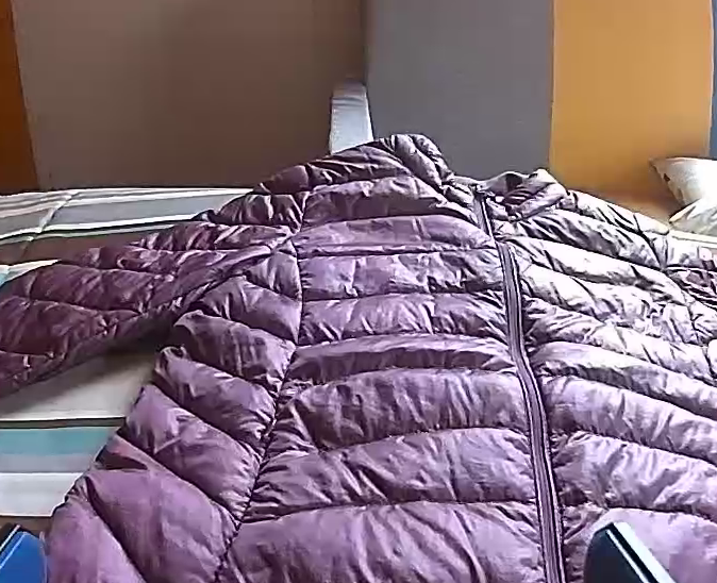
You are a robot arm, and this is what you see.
**Question:** Camera-to-purple quilted puffer jacket at [419, 468] range?
1. 66.0 centimeters
2. 31.5 centimeters
**Answer:** 2

**Question:** depth of the point at [552, 361]
1. 83.2 centimeters
2. 39.8 centimeters
**Answer:** 2

**Question:** Could you check which is nearer to the camera, the point at [426, 88] or the point at [3, 422]?
1. the point at [3, 422]
2. the point at [426, 88]
**Answer:** 1

**Question:** In this image, is the point at [337, 13] over 72 centimeters away from the camera?
1. Yes
2. No
**Answer:** 1

**Question:** What's the straight distance from the point at [56, 388] over to the purple quilted puffer jacket at [419, 468]?
1. 25.4 centimeters
2. 16.0 centimeters
3. 64.0 centimeters
4. 40.3 centimeters
**Answer:** 1

**Question:** Of the point at [56, 388] and the point at [109, 164], which lies nearer to the camera?
1. the point at [56, 388]
2. the point at [109, 164]
**Answer:** 1

**Question:** Depth reading at the point at [701, 427]?
1. 13.8 centimeters
2. 22.0 centimeters
3. 55.9 centimeters
4. 35.0 centimeters
**Answer:** 4

**Question:** Checking: how far is the point at [701, 427] from the point at [552, 361]?
1. 5.0 centimeters
2. 10.4 centimeters
3. 2.4 centimeters
4. 1.1 centimeters
**Answer:** 2

